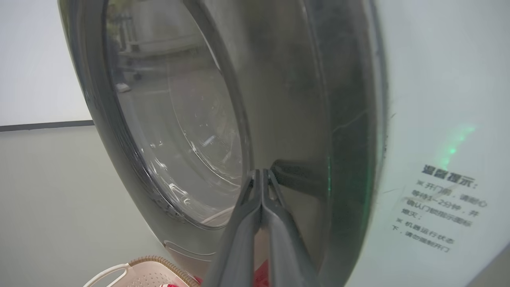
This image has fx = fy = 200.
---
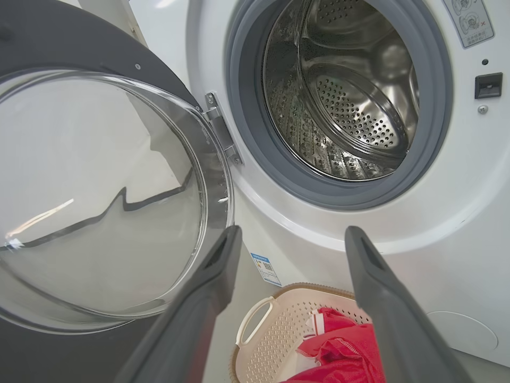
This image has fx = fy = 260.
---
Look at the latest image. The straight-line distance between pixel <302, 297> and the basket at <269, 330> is 3.3 inches.
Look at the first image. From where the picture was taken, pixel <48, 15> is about 39.8 inches away.
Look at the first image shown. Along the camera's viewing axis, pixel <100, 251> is 21.1 inches out.
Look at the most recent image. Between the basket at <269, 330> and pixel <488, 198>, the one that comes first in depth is pixel <488, 198>.
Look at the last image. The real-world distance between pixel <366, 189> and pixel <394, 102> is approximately 11.8 inches.
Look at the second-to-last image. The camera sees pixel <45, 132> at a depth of 48.6 inches.
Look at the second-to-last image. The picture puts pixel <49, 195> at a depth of 28.9 inches.
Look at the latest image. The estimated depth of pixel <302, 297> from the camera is 19.1 inches.
